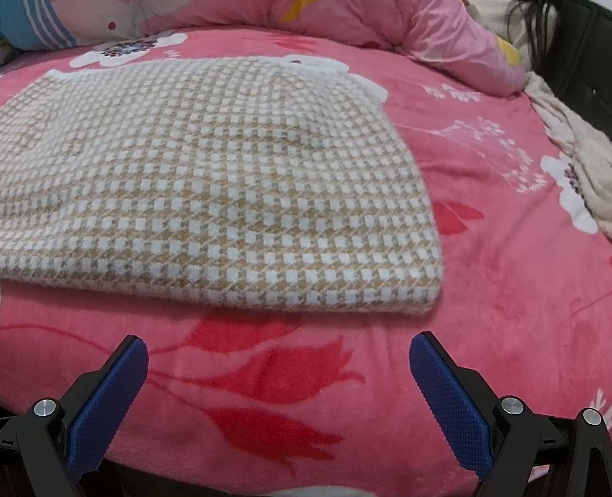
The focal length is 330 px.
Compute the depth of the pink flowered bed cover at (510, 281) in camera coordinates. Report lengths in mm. 250
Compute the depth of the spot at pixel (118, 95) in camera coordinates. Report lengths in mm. 243
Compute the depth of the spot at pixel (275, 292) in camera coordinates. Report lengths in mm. 188
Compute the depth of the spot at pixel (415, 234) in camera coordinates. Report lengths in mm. 226
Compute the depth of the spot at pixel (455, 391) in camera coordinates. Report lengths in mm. 76
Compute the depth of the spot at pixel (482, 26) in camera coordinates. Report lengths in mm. 540
